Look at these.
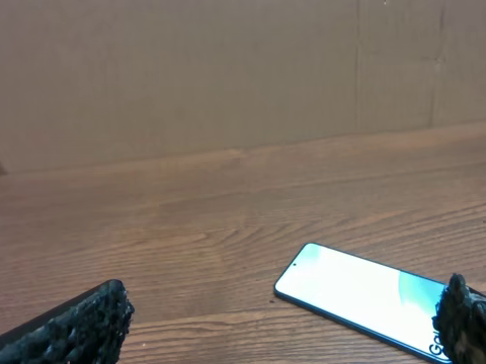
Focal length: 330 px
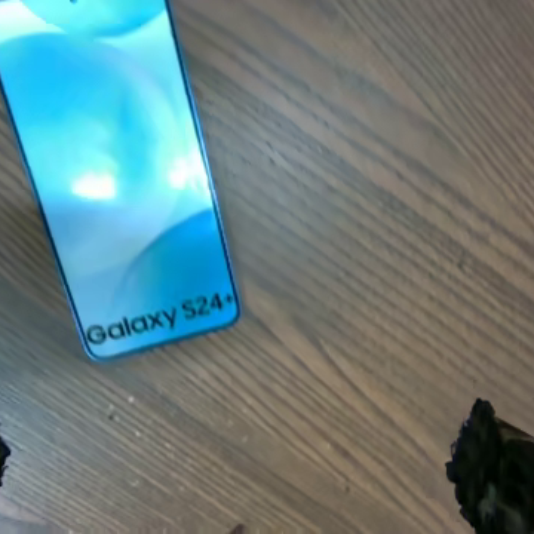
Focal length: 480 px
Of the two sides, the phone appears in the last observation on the left.
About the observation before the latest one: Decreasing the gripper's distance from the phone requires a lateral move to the right.
